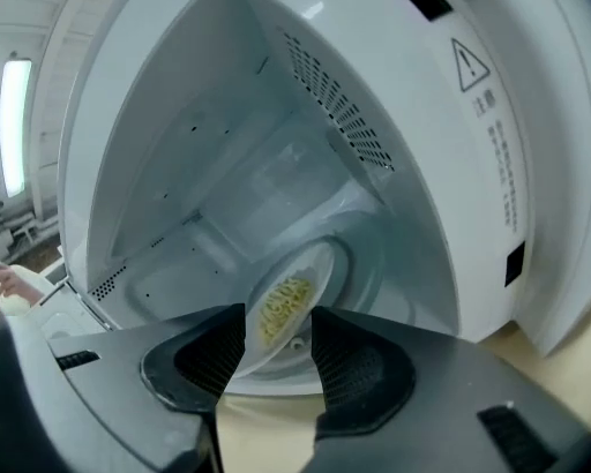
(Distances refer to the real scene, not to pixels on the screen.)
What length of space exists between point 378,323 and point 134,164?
15.6 centimetres

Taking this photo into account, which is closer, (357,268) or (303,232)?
(357,268)

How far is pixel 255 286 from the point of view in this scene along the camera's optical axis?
0.298 metres

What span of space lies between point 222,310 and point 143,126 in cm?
10.7

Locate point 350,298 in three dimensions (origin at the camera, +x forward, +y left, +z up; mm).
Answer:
(162, -52, -59)

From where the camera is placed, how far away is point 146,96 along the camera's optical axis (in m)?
0.038

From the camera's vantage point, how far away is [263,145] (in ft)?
0.896

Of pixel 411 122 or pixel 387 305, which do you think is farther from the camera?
pixel 387 305

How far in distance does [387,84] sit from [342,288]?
0.567ft

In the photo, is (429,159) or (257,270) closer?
(429,159)

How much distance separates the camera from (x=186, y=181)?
203 millimetres

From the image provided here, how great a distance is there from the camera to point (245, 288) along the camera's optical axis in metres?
0.310

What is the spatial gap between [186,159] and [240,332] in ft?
0.558

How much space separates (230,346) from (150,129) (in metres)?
0.128

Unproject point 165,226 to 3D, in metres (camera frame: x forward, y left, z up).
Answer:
(0.242, 0.214, 0.012)

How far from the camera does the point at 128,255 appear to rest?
174 millimetres

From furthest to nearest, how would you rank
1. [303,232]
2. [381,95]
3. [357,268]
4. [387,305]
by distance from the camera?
[303,232]
[357,268]
[387,305]
[381,95]

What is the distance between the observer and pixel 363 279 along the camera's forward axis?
0.549 feet

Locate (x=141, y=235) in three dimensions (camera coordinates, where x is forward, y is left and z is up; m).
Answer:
(0.178, 0.201, -0.004)

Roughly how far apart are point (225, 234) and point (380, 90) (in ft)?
1.236

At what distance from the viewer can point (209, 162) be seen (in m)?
0.213

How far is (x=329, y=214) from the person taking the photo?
0.313 meters

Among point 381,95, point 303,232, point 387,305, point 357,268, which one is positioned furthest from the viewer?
point 303,232
